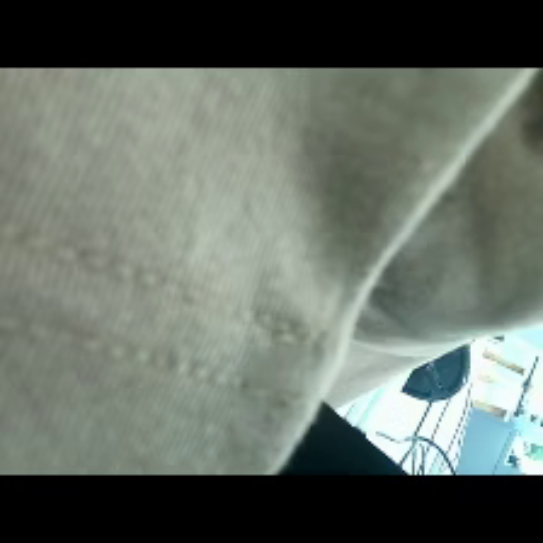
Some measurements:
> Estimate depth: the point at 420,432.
625 millimeters
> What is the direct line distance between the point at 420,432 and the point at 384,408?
165 millimeters
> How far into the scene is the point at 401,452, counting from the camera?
596 millimeters
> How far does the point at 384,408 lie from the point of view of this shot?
486 millimeters
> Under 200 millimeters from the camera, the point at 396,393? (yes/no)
no
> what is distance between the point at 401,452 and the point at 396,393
125 millimeters
